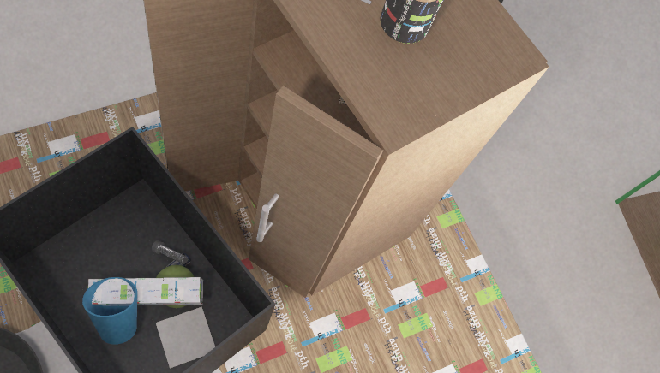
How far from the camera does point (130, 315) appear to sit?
1.19m

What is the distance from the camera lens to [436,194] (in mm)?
1202

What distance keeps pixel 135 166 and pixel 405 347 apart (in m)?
0.63

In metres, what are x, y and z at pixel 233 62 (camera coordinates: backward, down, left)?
(-1.029, -0.181, 0.141)

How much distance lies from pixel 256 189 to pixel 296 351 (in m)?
0.34

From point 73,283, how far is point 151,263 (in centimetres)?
14.6

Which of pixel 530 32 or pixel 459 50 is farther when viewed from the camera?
pixel 530 32

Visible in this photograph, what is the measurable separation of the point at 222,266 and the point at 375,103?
0.60 m

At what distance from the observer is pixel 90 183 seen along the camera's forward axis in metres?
1.28

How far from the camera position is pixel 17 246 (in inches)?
50.31

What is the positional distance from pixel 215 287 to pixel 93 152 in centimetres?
35.1

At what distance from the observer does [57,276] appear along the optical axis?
51.92 inches

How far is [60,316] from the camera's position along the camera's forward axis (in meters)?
1.29

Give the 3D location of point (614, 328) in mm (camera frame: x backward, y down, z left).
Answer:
(-2361, 477, -956)

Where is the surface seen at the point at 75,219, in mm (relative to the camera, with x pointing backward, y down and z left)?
(-1355, 64, 491)

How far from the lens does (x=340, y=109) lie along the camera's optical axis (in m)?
0.98

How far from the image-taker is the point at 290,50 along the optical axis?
39.58 inches

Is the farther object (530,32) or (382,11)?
(530,32)

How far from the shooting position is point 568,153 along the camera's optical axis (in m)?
2.60

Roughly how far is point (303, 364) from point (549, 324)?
50.08 inches
